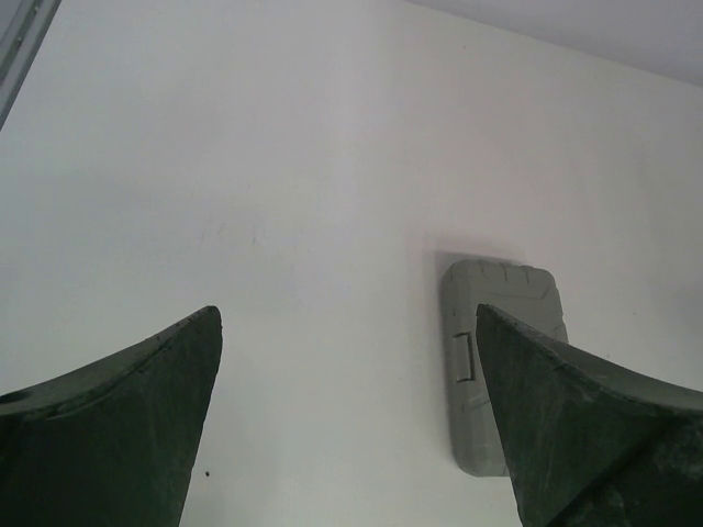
(1) What distance is the spot at pixel column 270, row 224 from the camera at? Round it.
Solution: 44 cm
(2) what is distance of the spot at pixel column 525, row 407 to the camera
Round it.
Solution: 11 cm
(3) For my depth test, please say which of the spot at pixel column 657, row 247 and the spot at pixel column 90, row 137 is the farther object.
Solution: The spot at pixel column 657, row 247
(4) Let me know whether the spot at pixel column 230, row 497 is farther from the camera than 76 cm. Return a boolean.
Solution: False
(5) What is the distance between the camera and the spot at pixel column 127, row 201? Round it.
Solution: 41 cm
(6) Kindly provide the distance between the spot at pixel column 121, row 131 and the spot at pixel column 270, row 224. Round it.
Solution: 18 cm
